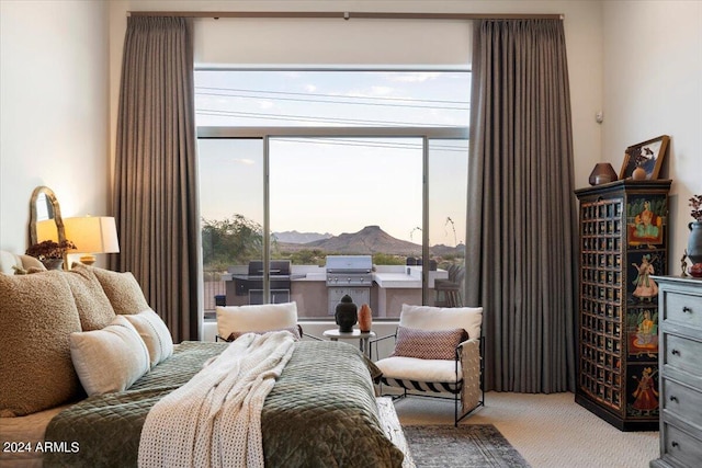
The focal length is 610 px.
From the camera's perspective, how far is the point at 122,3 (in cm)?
534

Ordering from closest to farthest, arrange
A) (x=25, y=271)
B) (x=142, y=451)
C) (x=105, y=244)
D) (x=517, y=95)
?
(x=142, y=451) < (x=25, y=271) < (x=105, y=244) < (x=517, y=95)

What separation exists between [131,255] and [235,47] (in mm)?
2040

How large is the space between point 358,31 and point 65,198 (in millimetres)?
2816

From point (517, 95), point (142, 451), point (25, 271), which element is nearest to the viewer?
point (142, 451)

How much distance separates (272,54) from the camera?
5406 mm

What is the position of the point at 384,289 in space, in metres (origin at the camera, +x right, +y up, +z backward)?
(0.31, -0.52, -5.63)

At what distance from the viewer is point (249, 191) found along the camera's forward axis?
555 centimetres

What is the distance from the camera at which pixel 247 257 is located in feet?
18.2

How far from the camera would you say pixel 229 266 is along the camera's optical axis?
18.2ft

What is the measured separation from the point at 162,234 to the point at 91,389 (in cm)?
278

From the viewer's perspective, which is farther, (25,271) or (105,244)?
(105,244)

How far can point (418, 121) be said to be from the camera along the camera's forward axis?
5.59 metres

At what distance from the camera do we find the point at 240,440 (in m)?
2.26

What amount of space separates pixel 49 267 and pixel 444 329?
9.45 feet

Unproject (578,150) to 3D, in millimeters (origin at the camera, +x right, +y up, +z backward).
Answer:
(2038, 747, -5457)

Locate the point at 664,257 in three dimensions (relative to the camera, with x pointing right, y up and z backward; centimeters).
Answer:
(218, -16, -425)

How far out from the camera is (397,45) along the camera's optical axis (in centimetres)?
544

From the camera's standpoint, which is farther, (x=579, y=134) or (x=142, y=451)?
(x=579, y=134)

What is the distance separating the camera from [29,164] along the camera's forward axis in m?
3.93

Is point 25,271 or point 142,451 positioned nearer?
point 142,451

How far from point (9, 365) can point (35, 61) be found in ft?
7.88

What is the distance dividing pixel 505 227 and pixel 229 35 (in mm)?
2951
